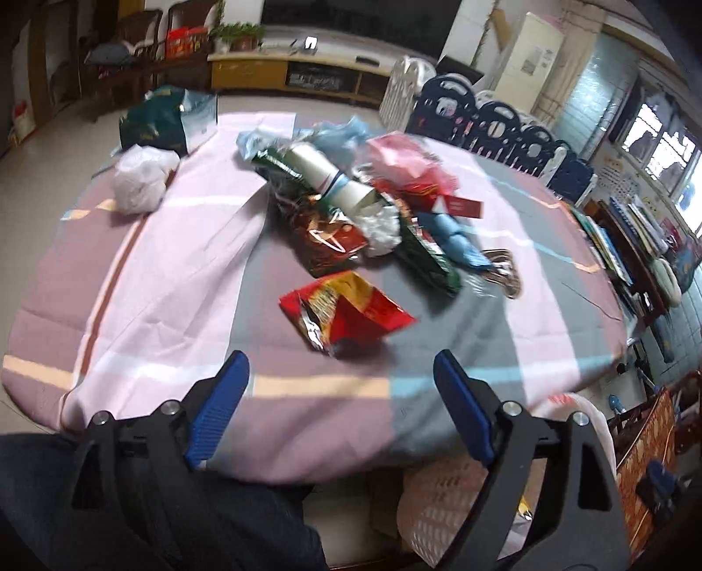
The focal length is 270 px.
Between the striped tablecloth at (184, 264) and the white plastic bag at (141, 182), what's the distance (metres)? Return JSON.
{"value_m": 0.110}

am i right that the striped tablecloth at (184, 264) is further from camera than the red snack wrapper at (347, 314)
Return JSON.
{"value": true}

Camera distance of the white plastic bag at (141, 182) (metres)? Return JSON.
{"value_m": 0.209}

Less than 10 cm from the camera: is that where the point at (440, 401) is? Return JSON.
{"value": false}

